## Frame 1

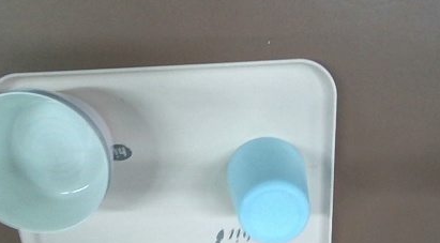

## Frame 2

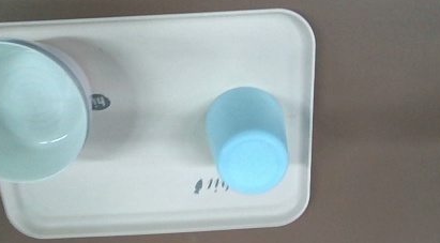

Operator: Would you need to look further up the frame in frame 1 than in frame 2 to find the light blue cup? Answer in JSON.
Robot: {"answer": "no"}
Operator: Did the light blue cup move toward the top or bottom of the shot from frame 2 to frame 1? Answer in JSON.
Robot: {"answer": "bottom"}
